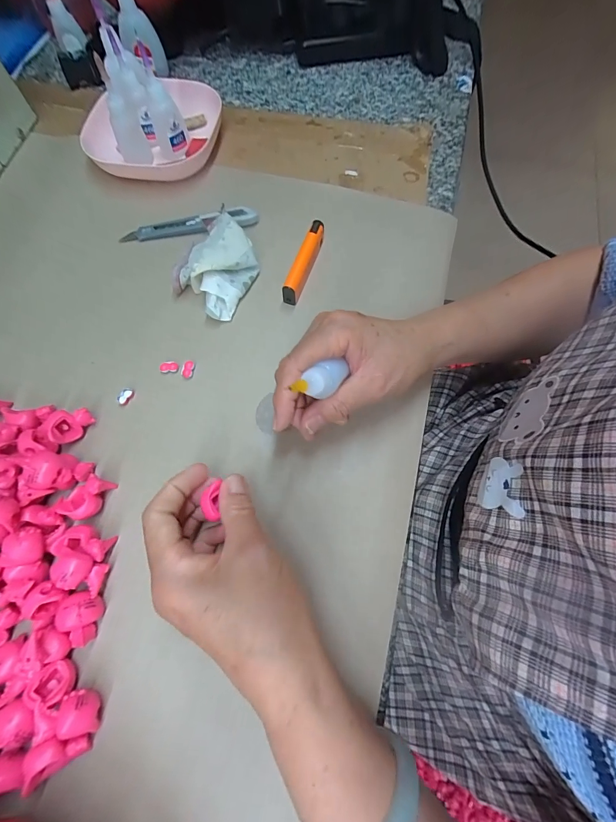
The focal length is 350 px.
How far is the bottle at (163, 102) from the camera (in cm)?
34.1
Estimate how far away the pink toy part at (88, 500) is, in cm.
25.8
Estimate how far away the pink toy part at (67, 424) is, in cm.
27.6
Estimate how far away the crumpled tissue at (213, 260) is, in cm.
31.9
